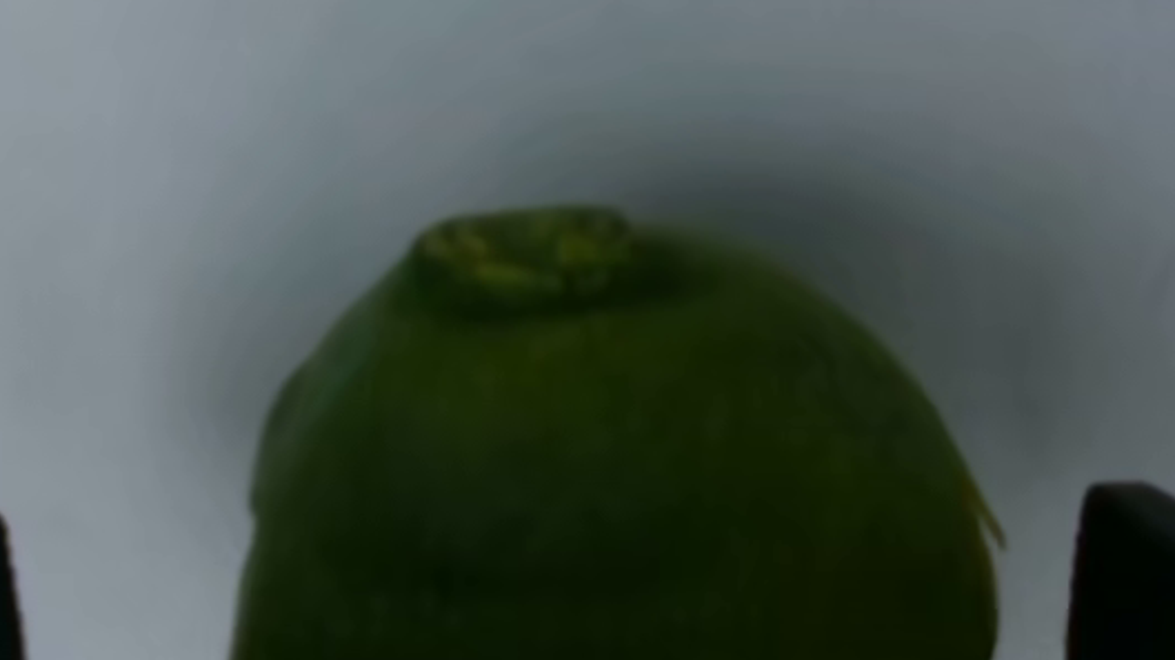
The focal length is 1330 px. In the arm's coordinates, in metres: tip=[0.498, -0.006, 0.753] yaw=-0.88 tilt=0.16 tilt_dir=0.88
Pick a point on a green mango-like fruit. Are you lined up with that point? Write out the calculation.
Green mango-like fruit: at (600, 490)
Where the gripper would land: (548, 571)
Offset right in the picture: about 0.003 m
Offset up in the picture: about 0.018 m
Picture right, in the arm's axes = (cos(yaw), sin(yaw)) = (cos(-0.88), sin(-0.88)) = (0.637, -0.771)
Picture up, in the arm's axes = (-sin(yaw), cos(yaw)) = (0.771, 0.637)
Move = offset right * picture right + offset up * picture up = 0.003 * (0.637, -0.771) + 0.018 * (0.771, 0.637) = (0.016, 0.009) m
New position = tip + move = (0.498, -0.006) + (0.016, 0.009) = (0.514, 0.003) m
Distance to move = sqrt(0.016^2 + 0.009^2) = 0.018 m
Lined up (within 0.02 m)? 0.018 < 0.02, so yes
